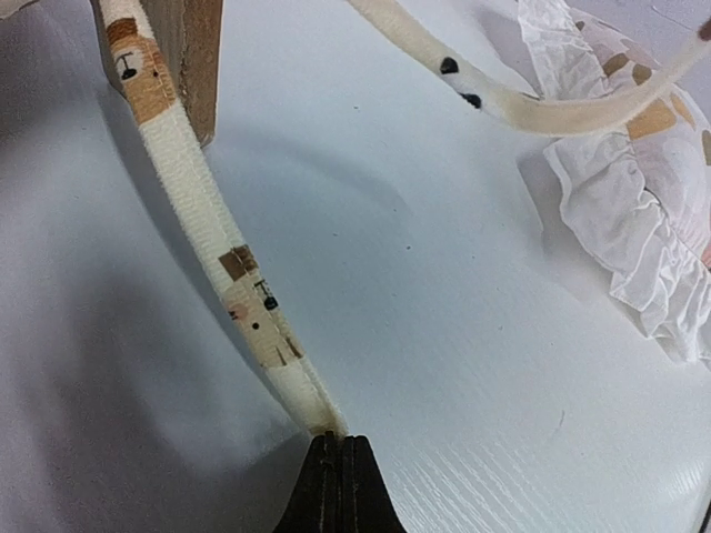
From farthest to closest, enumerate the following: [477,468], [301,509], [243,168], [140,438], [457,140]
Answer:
[457,140]
[243,168]
[477,468]
[140,438]
[301,509]

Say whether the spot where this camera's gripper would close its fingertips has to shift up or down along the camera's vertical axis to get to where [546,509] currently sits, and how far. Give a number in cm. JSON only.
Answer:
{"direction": "down", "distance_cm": 3.9}

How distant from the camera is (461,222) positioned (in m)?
0.153

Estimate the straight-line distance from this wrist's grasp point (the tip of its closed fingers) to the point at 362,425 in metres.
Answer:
0.014

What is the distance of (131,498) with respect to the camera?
0.078m

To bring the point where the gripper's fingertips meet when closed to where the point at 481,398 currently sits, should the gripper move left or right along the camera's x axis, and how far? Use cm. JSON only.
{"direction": "right", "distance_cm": 4.8}

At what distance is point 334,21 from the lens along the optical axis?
207mm

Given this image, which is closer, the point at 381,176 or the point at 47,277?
the point at 47,277

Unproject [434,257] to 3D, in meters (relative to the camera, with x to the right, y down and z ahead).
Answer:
(0.034, -0.001, 0.141)

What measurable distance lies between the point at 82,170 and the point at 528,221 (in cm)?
19.4

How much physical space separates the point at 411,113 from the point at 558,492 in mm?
182

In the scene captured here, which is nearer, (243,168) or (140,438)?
(140,438)

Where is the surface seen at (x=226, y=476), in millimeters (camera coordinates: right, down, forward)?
(-32, 59, 88)

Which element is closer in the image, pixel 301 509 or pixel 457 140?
pixel 301 509

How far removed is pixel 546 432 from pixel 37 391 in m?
0.173

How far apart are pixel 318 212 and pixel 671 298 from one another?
0.595 ft

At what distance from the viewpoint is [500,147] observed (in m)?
0.188

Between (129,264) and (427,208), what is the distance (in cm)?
11.4

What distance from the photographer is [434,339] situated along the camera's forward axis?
0.410ft

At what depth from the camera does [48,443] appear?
0.249 feet

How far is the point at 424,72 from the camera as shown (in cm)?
20.3

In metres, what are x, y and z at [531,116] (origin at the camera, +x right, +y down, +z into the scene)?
(0.047, -0.037, 0.083)

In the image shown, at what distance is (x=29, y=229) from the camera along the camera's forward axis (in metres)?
0.101

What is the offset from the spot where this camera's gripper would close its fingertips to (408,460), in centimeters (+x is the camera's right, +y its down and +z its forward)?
(2.0, 0.8, 1.0)

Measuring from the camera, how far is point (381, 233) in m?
0.139

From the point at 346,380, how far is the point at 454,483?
0.050 m

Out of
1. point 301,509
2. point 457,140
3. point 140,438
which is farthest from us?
point 457,140
